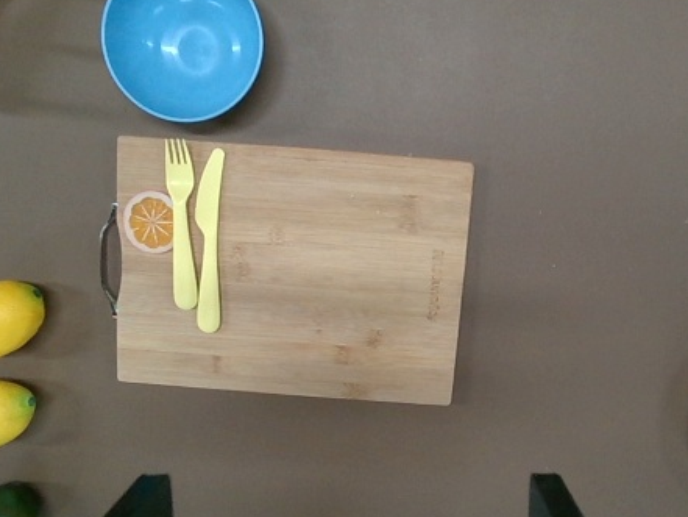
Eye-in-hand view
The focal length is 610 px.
After a 200 millimetres push forward along its pointing axis, is the end effector still shy of the wooden cutting board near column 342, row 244? Write 1 for yes and 0 for no.
=> 1
From the wrist camera view, is the wooden cutting board on the gripper's left side? Write 1 for yes and 0 for no.
=> 1
wrist view, fingers at the wooden cutting board, up or down?
=> Up
